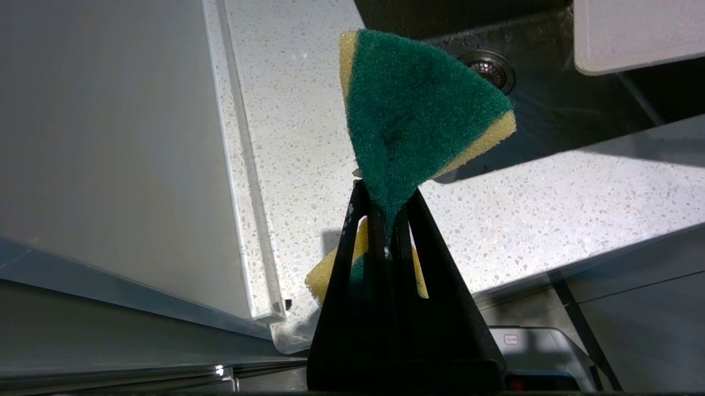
Which is nearest the camera out of the point at (340, 155) and the point at (117, 356)? point at (117, 356)
What's farther from the viewpoint: the point at (180, 353) or the point at (644, 175)? point at (644, 175)
In this picture, how far from the camera is the point at (494, 215), in m? Digits only. 0.317
Guess how far the point at (450, 231) is from the lens. Give it in m. Digits only. 0.311
I'm wondering how far the point at (180, 353) is from the point at (494, 215). Give it in m. Digits only. 0.262
Straight-line distance, the point at (450, 231) to the point at (117, 356), in m? Digits only. 0.248
